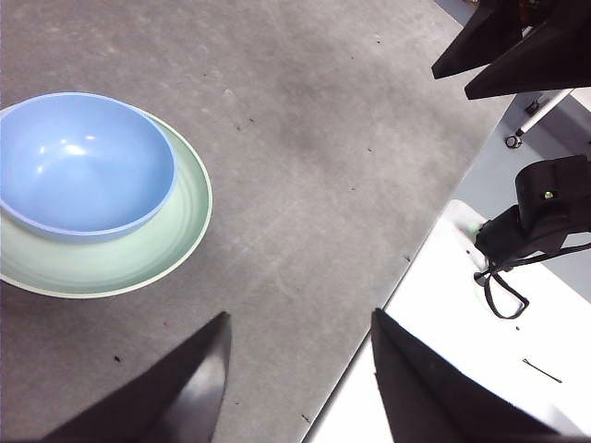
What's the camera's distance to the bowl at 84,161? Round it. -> 0.35 metres
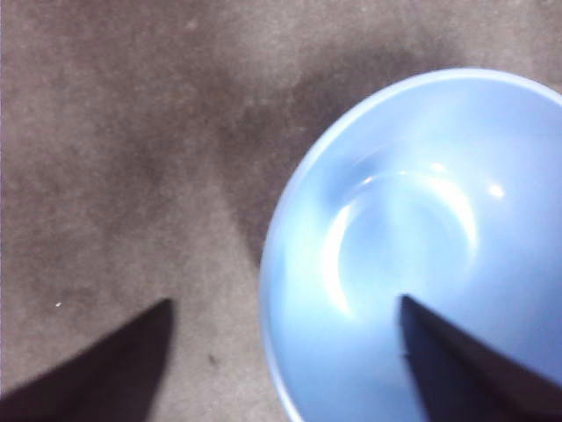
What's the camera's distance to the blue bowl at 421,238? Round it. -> 0.17 metres
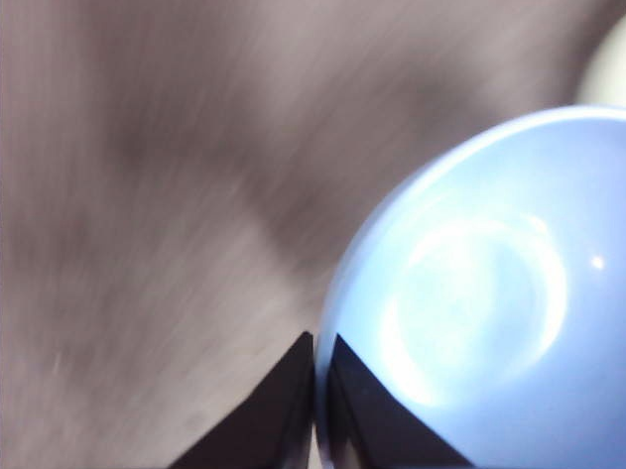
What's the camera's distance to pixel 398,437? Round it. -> 0.07 metres
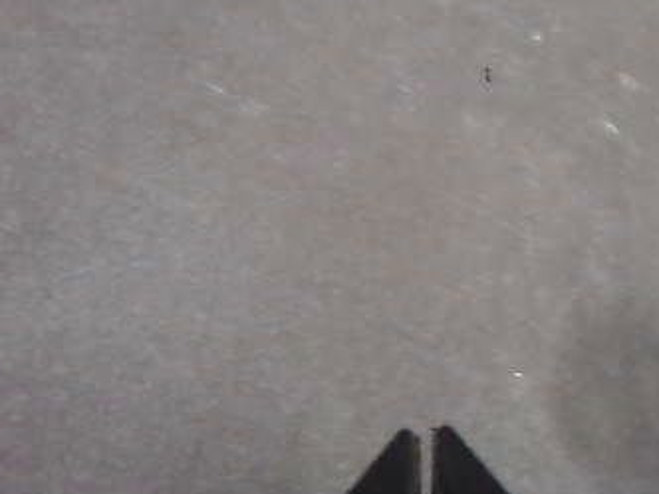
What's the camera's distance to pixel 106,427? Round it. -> 0.24 metres
